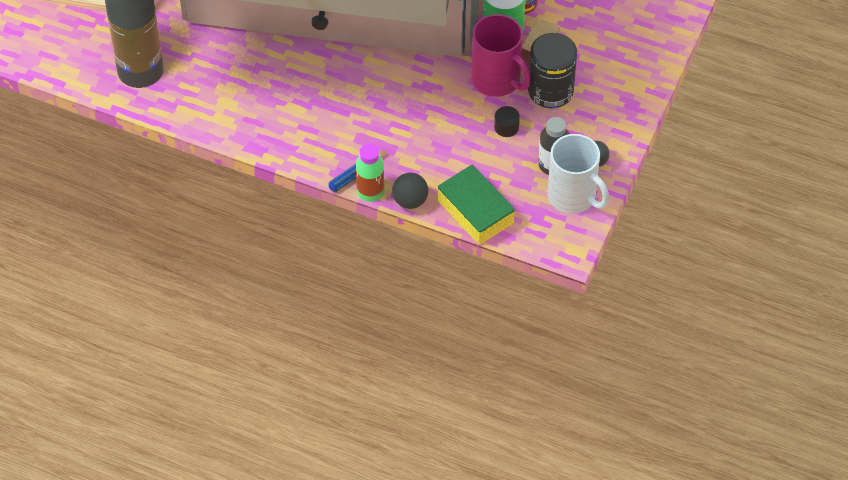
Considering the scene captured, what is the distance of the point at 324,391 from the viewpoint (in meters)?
4.324

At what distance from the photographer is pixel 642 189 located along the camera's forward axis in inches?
180.13

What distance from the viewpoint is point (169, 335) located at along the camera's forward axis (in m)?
4.390

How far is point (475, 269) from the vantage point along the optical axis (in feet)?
14.674

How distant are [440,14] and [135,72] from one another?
0.590 m

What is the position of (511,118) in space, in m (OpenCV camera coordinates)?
(0.139, -0.194, 3.762)

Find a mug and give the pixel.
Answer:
(575, 175)

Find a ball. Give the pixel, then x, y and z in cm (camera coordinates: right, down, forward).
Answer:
[410, 190], at (-2.1, -7.7, 365.8)

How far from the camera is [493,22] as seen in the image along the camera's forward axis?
3.785m

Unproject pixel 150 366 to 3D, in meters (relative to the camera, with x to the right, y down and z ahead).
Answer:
(-0.504, 0.233, 4.353)

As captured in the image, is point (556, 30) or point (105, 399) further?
point (105, 399)

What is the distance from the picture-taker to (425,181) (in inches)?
144.89

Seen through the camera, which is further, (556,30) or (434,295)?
(434,295)

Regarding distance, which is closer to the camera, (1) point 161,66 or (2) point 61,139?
(1) point 161,66

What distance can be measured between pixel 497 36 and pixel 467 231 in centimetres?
35.0

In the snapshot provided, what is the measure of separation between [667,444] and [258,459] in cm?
73.8

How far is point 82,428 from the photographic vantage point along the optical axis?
428.1 cm

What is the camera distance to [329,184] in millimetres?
3708

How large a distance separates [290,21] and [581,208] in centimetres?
57.9
